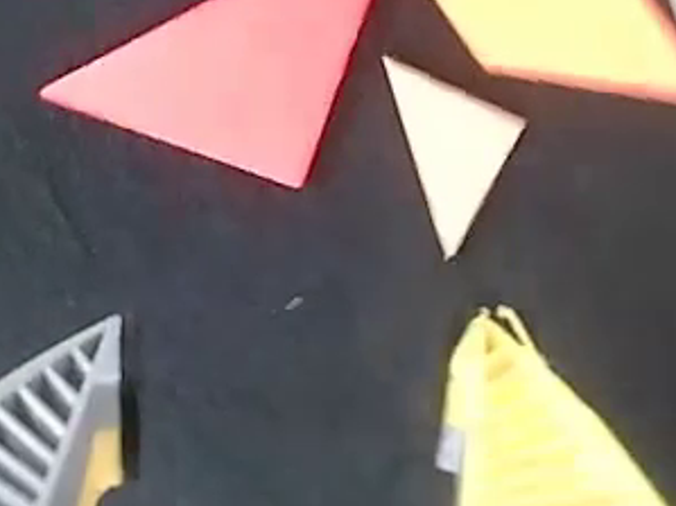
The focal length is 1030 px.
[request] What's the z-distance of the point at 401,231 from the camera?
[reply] approx. 0.243 m
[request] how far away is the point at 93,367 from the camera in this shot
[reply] approx. 0.116 m
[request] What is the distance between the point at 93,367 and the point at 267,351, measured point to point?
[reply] approx. 0.137 m
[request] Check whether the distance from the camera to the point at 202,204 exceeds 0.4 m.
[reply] nope
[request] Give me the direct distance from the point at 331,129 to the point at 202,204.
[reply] approx. 0.036 m
